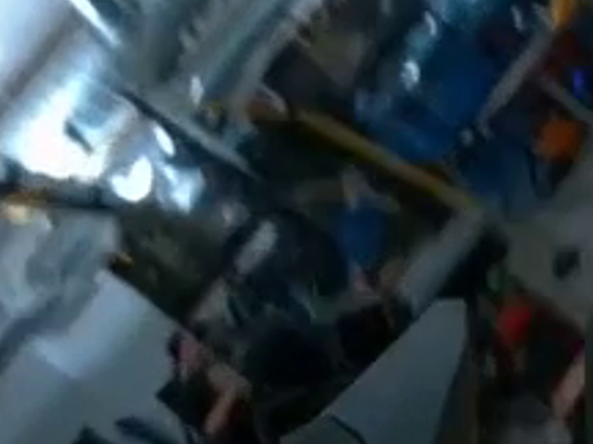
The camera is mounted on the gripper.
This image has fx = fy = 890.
Query: How far away from the viewer does the surface at column 371, row 42 sit?
Result: 18.6 ft
Query: So how far away from us is the surface at column 457, row 283 in this picture?
Result: 4.2 ft
Query: what is distance of the surface at column 111, row 371 to the camera
Result: 16.8 ft
Query: Give me the depth of the surface at column 311, row 352.
Result: 2.3 ft
Query: Could you check if the surface at column 70, row 253 is closer to the camera than 8 ft? Reply YES or NO.
Result: NO
Query: How long would a straight line from the surface at column 371, row 42 to the surface at column 70, row 253 be?
Result: 7.2 ft
Query: Say whether the surface at column 242, row 78 is located less than 30 ft from the camera that shot this. Reply YES or NO.
Result: YES
